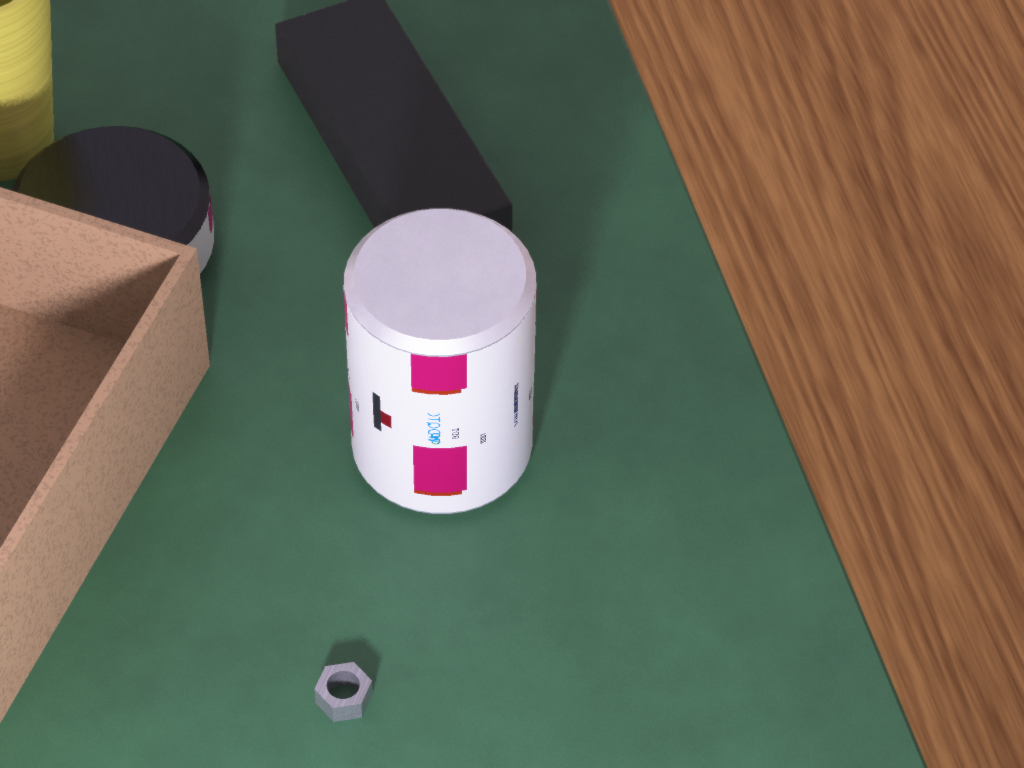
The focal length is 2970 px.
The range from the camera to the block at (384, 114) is 1.30 m.
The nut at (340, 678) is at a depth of 1.15 m.
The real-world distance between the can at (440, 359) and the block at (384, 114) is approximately 0.22 m.
